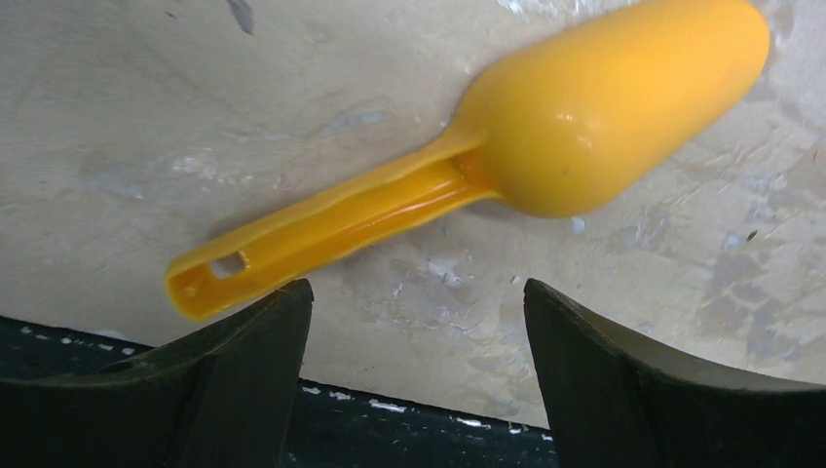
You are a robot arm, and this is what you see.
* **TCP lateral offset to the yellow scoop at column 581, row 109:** right 0.05 m
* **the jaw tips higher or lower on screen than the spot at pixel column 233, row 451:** higher
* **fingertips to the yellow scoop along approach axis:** 0.03 m
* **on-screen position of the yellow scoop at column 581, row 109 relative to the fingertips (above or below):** above
